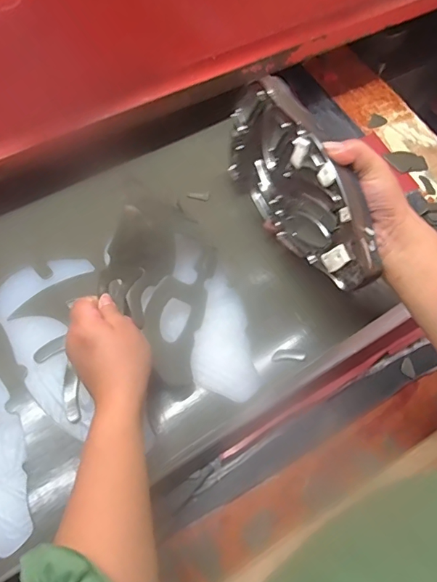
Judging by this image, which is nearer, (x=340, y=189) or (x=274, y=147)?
(x=340, y=189)

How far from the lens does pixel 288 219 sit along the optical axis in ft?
1.539

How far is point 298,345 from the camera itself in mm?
461

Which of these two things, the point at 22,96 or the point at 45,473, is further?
the point at 22,96

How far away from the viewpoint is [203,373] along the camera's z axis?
0.459m

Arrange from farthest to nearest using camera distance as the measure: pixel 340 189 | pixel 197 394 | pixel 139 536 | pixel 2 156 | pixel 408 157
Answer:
pixel 408 157
pixel 2 156
pixel 197 394
pixel 340 189
pixel 139 536

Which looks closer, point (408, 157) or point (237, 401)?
point (237, 401)

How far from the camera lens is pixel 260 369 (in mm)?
449

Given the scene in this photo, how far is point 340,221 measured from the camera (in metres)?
0.403

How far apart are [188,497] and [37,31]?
20.08 inches

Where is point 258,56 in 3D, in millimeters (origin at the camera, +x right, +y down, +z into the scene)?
(49, -291, 562)

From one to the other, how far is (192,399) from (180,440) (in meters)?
0.041

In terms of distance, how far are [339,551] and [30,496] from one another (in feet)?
0.909

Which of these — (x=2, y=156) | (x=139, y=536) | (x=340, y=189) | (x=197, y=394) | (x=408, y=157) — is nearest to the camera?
(x=139, y=536)

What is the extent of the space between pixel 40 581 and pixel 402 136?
0.697 meters

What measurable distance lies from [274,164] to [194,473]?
0.322 metres

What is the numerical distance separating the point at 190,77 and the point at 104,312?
318 mm

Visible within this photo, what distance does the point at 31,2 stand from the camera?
471mm

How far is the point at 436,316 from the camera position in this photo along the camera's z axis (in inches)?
15.15

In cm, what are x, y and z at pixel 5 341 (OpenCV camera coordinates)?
(-21.9, 5.2, 46.4)

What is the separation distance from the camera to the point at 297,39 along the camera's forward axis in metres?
0.579

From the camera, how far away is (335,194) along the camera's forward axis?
40.2 centimetres

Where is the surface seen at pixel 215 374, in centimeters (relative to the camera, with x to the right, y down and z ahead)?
(-0.3, 8.5, 46.3)
